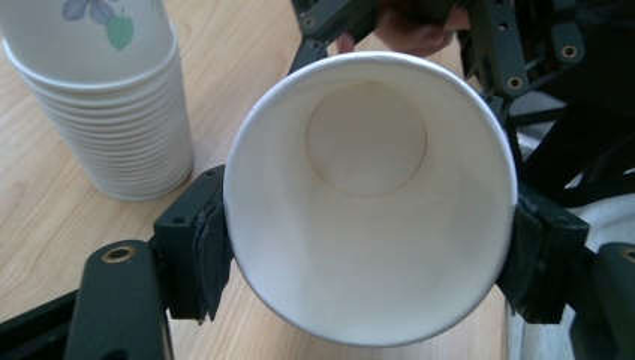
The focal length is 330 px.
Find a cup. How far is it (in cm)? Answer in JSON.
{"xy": [369, 186], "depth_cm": 14.7}
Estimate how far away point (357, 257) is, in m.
0.106
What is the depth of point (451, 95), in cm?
7.7
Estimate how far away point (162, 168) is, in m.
0.207
